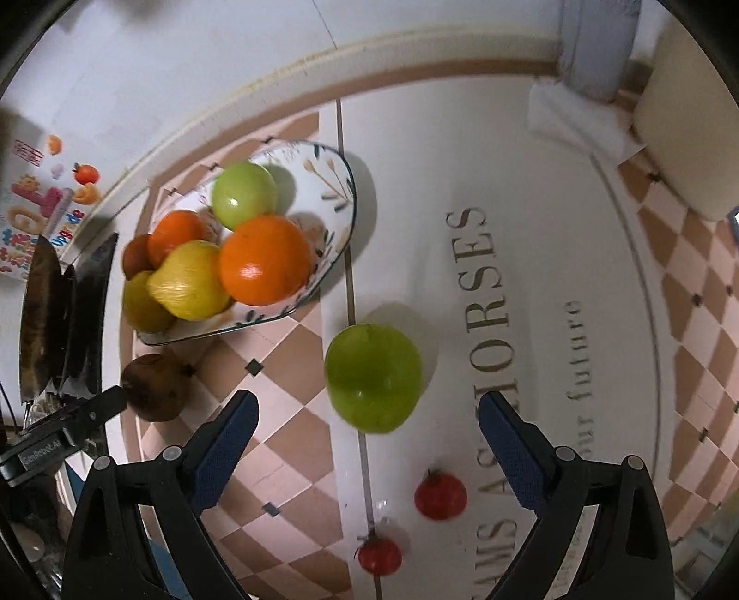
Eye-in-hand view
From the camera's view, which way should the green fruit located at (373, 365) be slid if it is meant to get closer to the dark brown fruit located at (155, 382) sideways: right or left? left
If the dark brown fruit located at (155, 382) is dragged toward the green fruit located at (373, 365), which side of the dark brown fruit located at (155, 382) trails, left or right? left
